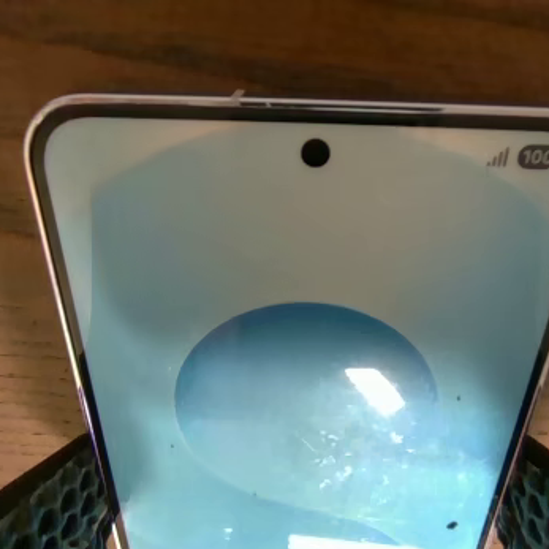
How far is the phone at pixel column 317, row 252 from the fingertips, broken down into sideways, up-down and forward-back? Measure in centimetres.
right 0.3, up 4.7, back 1.0
